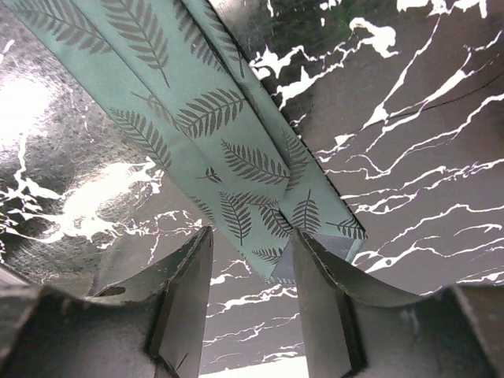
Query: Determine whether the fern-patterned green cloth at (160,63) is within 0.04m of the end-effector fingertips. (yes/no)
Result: no
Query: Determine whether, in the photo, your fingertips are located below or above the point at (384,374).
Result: above
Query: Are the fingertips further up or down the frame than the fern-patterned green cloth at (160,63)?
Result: down
